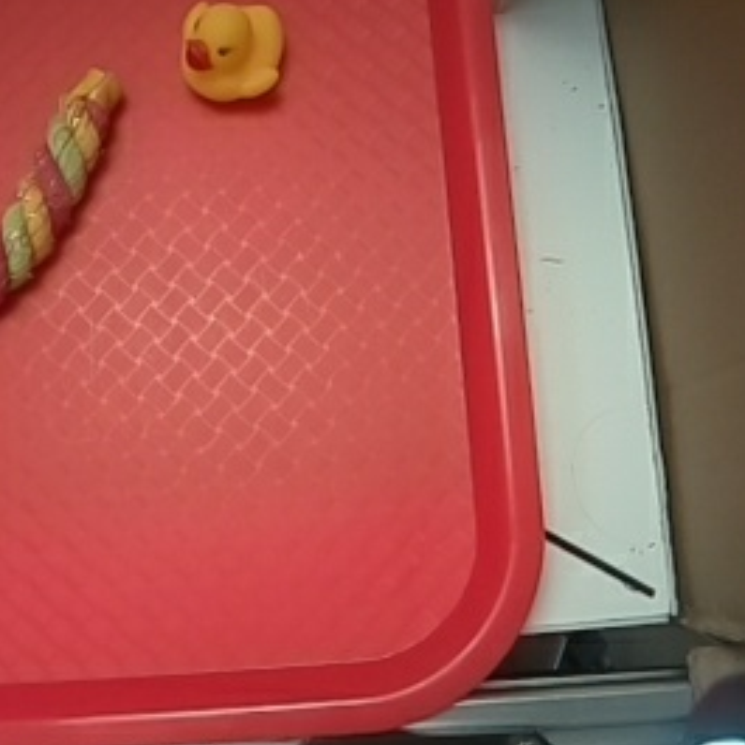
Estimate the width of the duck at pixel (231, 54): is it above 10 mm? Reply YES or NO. YES
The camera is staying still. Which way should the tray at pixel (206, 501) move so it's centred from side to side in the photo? right
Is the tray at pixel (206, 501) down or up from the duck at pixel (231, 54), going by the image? down
